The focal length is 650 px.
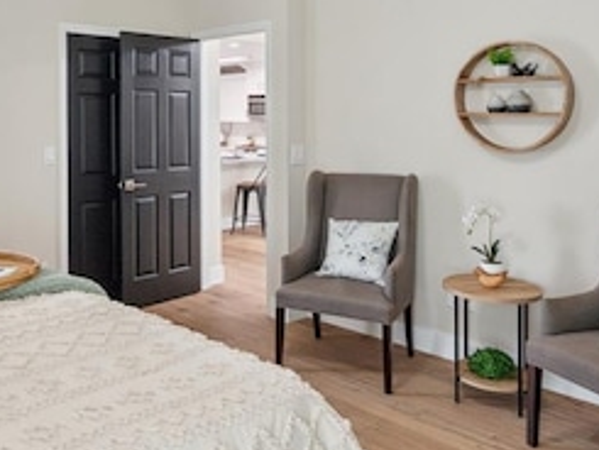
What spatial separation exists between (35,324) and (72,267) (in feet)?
8.19

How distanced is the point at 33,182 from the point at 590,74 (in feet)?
10.8

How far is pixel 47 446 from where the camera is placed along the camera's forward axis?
53.5 inches

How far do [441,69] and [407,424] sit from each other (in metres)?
1.87

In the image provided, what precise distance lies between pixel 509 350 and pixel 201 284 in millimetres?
2403

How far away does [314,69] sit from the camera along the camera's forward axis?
14.3 ft

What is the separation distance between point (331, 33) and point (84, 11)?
171cm

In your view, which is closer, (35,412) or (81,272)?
(35,412)

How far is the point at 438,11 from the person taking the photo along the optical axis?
3709 millimetres

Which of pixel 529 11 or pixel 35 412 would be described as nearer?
pixel 35 412

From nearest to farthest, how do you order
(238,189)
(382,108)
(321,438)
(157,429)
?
(157,429) < (321,438) < (382,108) < (238,189)

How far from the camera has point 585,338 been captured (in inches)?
116

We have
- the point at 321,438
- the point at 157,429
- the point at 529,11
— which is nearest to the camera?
the point at 157,429

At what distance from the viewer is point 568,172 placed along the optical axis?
3.45 meters

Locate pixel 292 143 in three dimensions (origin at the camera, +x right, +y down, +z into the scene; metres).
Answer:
(-0.07, -0.57, 4.36)

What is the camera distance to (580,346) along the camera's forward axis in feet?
9.38

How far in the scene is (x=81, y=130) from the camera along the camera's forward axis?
14.4ft

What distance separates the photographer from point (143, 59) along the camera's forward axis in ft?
14.9

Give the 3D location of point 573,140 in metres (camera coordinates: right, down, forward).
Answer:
(1.31, -0.45, 3.41)

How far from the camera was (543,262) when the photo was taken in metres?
3.60

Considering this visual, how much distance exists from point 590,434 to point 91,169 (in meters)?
3.23

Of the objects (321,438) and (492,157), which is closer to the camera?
(321,438)

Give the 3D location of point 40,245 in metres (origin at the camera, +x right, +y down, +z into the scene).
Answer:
(-1.74, 0.13, 4.23)
